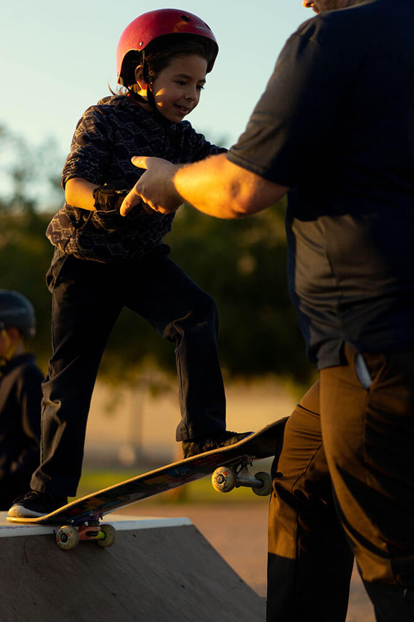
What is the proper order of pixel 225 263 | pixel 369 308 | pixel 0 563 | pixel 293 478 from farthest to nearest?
pixel 225 263
pixel 0 563
pixel 293 478
pixel 369 308

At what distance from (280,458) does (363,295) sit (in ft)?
6.11

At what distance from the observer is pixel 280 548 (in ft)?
21.0

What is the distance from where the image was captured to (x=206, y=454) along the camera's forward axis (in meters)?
7.12

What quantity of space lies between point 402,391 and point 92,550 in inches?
174

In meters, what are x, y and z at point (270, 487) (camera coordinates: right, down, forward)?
(0.31, 0.86, 7.39)

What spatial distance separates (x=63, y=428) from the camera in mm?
8102

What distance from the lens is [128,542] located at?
9.48 metres

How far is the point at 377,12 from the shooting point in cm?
487

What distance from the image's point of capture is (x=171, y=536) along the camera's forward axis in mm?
10172

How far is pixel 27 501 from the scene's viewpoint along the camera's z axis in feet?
27.2

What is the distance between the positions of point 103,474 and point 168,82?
4624 cm

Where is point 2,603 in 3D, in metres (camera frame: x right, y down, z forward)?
(-0.98, 1.39, 7.22)

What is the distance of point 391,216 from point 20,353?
827 centimetres

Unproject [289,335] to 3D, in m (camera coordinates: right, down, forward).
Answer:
(2.13, 0.63, 38.81)

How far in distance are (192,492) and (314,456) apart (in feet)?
124

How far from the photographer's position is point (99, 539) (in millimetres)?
8805

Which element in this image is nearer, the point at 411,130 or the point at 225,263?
the point at 411,130

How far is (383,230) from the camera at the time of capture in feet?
15.6

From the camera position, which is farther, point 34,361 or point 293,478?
point 34,361

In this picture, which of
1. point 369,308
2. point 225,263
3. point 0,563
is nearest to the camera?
point 369,308

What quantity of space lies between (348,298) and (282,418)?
6.99 feet
